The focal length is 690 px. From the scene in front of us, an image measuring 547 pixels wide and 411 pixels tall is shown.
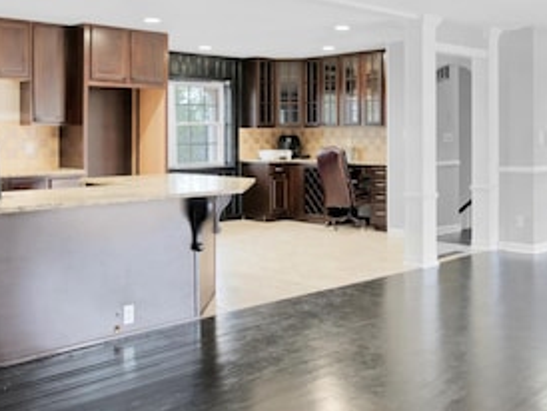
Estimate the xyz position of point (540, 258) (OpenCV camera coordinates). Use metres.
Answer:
(2.78, 0.56, 6.94)

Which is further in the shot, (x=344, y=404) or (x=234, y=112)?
(x=234, y=112)

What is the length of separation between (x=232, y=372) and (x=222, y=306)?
1.50 m

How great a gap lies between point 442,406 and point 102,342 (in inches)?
90.4

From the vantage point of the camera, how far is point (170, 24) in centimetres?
764

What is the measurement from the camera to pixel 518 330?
4.39 metres

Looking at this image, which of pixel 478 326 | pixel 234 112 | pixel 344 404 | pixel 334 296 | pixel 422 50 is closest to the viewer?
pixel 344 404

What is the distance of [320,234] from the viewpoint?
29.4ft

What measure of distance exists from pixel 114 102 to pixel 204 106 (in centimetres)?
213

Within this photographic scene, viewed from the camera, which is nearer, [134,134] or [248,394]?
[248,394]

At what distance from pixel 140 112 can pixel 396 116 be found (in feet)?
10.1

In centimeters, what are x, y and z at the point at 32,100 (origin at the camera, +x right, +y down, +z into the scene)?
(-240, -109, 763)

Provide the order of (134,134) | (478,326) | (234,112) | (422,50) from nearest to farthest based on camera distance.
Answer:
(478,326) → (422,50) → (134,134) → (234,112)

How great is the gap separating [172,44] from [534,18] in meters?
4.65

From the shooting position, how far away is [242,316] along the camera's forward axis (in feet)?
16.7

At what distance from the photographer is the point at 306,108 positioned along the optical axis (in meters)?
10.3

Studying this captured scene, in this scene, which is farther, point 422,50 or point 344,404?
point 422,50

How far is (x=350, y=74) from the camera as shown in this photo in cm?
967

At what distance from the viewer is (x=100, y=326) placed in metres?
4.64

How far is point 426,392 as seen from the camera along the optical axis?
3.42 meters

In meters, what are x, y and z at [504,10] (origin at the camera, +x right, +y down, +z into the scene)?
(2.19, -1.86, 6.27)

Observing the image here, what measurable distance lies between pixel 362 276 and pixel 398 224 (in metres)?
2.82

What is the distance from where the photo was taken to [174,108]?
10.2 metres
